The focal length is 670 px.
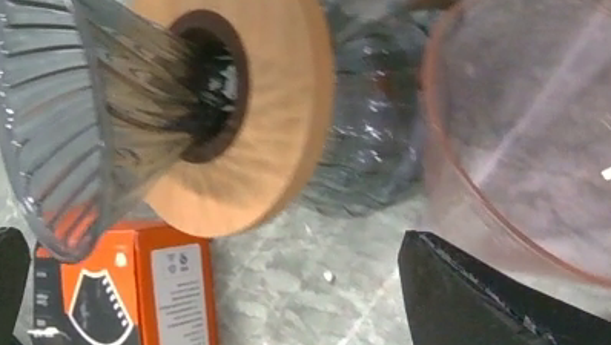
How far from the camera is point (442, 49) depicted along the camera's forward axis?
0.31 meters

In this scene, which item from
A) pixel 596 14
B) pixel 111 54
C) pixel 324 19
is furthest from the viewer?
pixel 596 14

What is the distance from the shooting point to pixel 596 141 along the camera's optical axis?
0.894ft

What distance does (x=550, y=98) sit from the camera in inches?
11.15

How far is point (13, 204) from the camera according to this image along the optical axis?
60.5 cm

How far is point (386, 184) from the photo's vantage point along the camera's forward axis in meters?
0.30

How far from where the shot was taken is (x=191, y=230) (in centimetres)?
27.1

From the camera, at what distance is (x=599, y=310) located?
27.7cm

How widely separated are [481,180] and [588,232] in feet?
0.16

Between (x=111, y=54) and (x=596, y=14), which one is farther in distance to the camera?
(x=596, y=14)

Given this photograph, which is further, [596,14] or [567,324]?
[596,14]

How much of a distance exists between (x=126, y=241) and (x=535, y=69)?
0.24 meters

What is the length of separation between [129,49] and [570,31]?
0.17m

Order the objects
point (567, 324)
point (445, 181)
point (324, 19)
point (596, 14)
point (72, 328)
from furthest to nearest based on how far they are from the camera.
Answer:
point (72, 328) → point (445, 181) → point (596, 14) → point (324, 19) → point (567, 324)

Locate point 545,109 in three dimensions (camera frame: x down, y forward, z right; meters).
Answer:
(-0.026, 0.285, 0.098)

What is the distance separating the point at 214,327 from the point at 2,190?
320 millimetres

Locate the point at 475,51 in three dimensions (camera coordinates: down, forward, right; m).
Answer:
(-0.054, 0.303, 0.074)

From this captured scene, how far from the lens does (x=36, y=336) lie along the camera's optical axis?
0.46m

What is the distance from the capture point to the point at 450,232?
0.32 metres

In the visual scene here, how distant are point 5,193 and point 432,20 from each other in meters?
0.50

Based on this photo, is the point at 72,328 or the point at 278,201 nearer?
the point at 278,201

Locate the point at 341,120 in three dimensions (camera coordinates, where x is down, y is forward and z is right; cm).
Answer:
(-2.2, 28.7, 1.4)

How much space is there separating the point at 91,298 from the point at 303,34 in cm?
26.6
